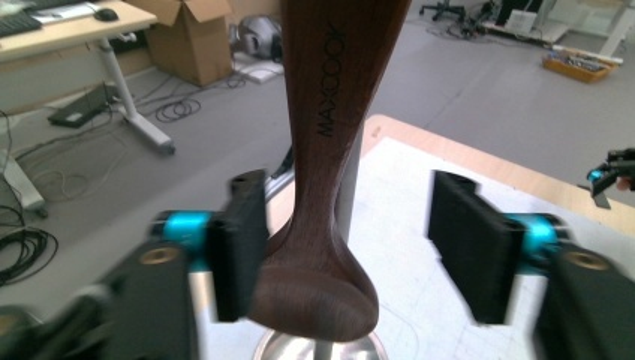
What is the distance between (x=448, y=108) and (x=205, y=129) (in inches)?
58.63

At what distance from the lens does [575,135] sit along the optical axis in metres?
1.87

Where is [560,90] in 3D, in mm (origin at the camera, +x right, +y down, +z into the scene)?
(1731, -634, 2294)

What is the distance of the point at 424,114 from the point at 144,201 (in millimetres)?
1614

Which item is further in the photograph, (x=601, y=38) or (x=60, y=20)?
(x=601, y=38)

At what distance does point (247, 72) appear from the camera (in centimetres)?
228.0

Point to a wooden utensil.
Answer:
(330, 149)

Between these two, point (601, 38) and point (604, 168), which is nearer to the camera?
point (604, 168)

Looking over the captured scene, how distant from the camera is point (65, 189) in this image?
1.43 meters

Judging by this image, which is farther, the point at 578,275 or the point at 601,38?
the point at 601,38

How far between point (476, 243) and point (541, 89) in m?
2.81

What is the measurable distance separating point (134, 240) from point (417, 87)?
1.96 m

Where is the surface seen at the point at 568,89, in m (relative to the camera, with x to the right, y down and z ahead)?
(1.807, -0.653, 2.323)

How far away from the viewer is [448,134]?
73.06 inches

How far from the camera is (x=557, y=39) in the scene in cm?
299.6

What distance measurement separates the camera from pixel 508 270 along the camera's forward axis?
7.3 cm

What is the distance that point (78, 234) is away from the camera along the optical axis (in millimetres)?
1248

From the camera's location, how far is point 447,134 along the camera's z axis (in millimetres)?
1855
